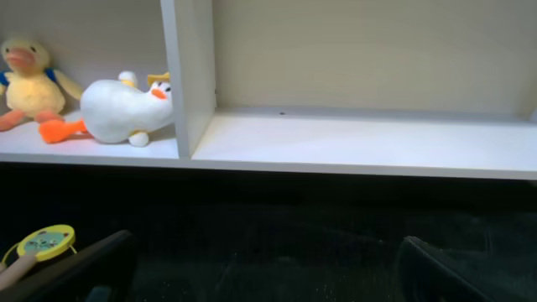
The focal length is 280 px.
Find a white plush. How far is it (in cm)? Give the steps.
Location: (126, 112)
Edge pixels: (125, 139), (127, 85)
Apparent size = √((127 − 125)² + (139 − 85)²) = 54 px
True size ≈ 6.5 cm
Depth = focal length × true size / apparent size = 280 × 6.5 / 54 = 33.7 cm
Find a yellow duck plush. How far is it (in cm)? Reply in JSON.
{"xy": [30, 83], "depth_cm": 38.1}
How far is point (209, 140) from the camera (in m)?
0.36
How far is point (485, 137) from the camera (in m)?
0.40
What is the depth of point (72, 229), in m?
0.31
